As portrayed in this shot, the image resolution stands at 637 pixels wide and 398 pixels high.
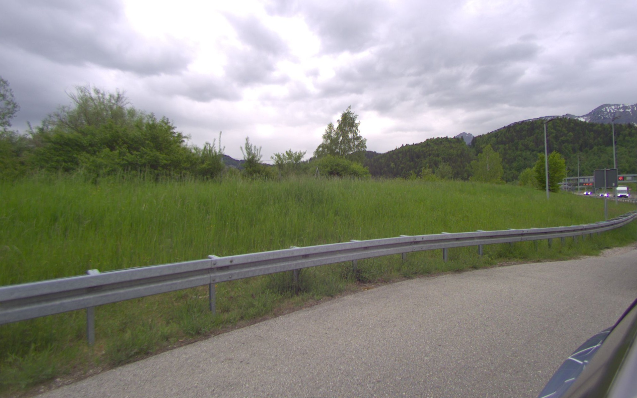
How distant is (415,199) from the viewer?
13253mm

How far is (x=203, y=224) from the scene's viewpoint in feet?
23.1

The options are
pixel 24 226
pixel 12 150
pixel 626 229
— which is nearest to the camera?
pixel 24 226

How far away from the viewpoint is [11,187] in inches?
304

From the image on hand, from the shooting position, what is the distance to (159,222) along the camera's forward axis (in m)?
6.66

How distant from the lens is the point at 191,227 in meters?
7.00

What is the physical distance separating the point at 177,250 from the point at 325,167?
18285 mm

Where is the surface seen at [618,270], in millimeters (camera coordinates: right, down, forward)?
(6447, 1531, 6981)

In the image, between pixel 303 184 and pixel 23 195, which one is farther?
pixel 303 184

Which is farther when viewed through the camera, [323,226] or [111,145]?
[111,145]

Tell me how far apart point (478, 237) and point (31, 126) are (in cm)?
1617

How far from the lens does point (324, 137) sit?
4623 centimetres

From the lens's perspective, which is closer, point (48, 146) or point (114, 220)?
point (114, 220)

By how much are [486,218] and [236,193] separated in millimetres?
8946

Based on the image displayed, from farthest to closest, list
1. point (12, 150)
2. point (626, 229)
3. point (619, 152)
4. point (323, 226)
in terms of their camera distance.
1. point (619, 152)
2. point (626, 229)
3. point (12, 150)
4. point (323, 226)

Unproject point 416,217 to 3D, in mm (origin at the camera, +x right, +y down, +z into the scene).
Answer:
(3183, 661, 10276)

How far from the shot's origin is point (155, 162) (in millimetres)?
12485

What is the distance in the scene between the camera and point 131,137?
12294 mm

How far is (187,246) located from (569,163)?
183 ft

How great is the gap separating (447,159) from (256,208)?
124 ft

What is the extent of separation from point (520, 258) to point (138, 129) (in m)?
12.7

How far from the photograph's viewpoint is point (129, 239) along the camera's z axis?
619cm

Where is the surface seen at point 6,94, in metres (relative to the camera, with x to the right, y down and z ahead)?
(-11.42, -3.59, 12.22)
